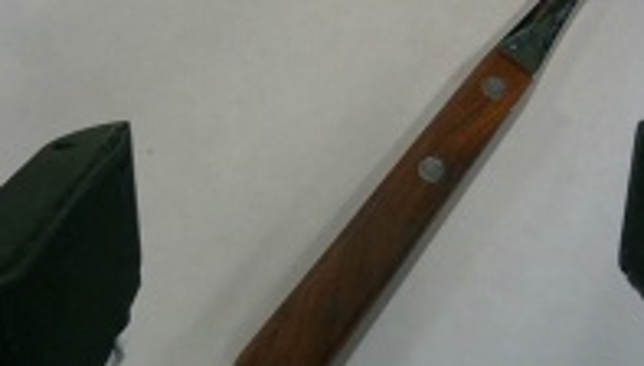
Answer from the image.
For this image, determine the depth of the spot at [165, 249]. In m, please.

Estimated at 0.166 m.

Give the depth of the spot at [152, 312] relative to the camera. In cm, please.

That's 16.2 cm.

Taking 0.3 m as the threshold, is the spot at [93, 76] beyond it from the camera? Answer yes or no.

No.

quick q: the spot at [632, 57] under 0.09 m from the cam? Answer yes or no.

No.

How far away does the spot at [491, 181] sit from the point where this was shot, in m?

Looks like 0.174 m.

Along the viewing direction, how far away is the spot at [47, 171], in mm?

Maybe 83 mm.

